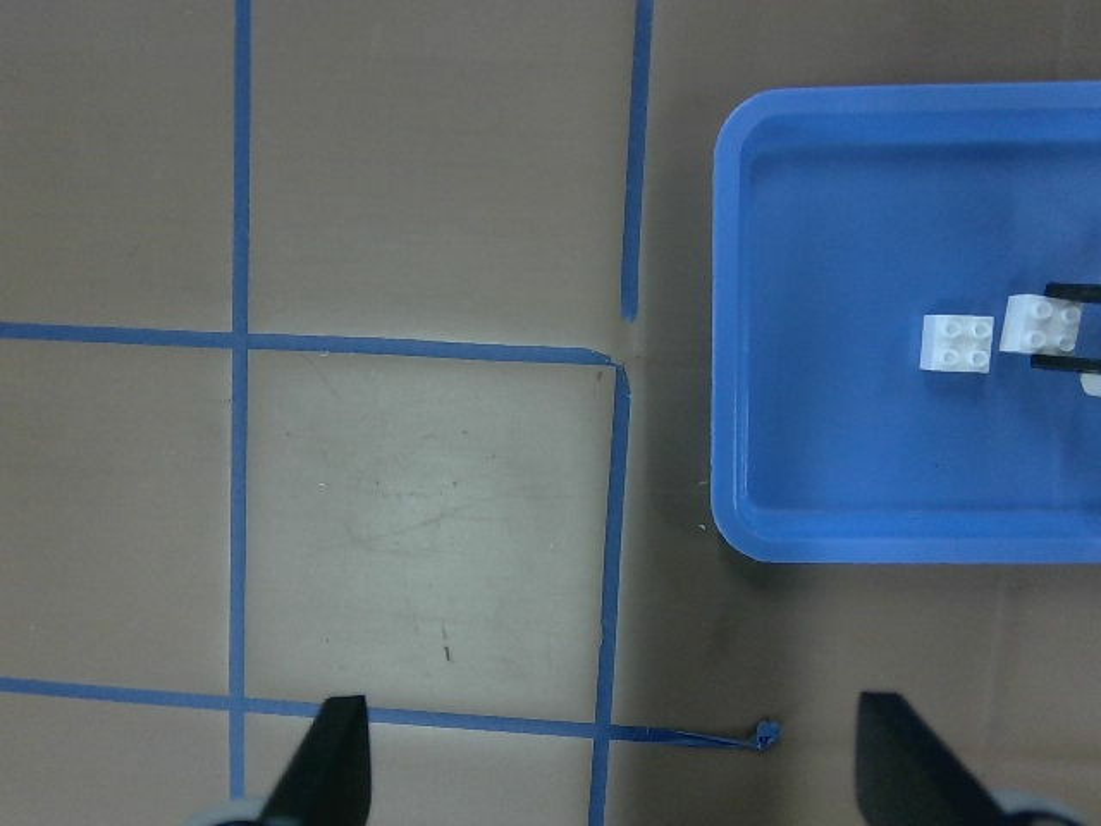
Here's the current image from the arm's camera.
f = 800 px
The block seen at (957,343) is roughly 3.8 centimeters across.
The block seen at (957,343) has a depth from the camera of 45.4 centimeters.
